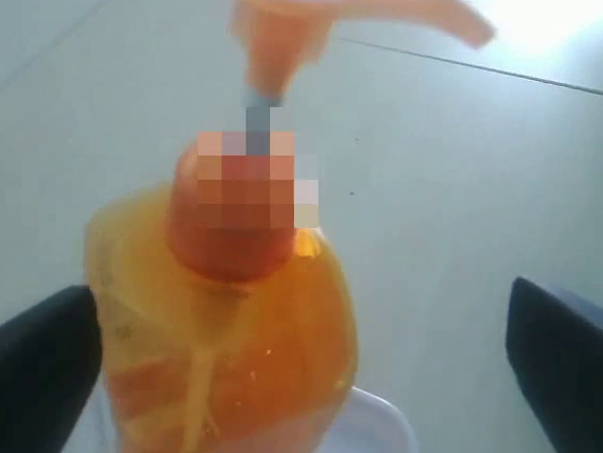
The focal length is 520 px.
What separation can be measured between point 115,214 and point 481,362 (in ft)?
0.93

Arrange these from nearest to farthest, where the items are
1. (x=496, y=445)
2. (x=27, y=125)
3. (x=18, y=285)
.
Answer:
(x=496, y=445)
(x=18, y=285)
(x=27, y=125)

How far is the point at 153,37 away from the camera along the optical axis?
547 millimetres

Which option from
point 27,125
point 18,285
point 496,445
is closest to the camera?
point 496,445

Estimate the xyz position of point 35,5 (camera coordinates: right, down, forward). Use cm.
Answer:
(-27.1, -22.5, 52.4)

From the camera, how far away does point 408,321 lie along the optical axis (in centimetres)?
34.0

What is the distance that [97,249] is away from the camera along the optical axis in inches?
15.18

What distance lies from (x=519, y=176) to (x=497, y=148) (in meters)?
0.03

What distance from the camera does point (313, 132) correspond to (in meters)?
0.45

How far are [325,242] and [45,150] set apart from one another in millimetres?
266

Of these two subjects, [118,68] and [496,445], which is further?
[118,68]

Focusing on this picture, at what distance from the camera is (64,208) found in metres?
0.42

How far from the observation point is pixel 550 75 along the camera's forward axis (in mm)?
467

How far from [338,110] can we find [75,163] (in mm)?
234

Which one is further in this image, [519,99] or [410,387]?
[519,99]

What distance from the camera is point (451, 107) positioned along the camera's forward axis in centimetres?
45.3

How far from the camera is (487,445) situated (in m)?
0.30

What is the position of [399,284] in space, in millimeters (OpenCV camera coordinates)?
(67, 39, 356)

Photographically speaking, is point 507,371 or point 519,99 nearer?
point 507,371

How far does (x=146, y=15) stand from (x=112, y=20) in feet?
0.12

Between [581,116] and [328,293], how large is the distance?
0.27 m

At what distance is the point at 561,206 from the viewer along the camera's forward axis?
0.38 meters

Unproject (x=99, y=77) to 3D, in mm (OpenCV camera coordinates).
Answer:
(-201, -149, 513)
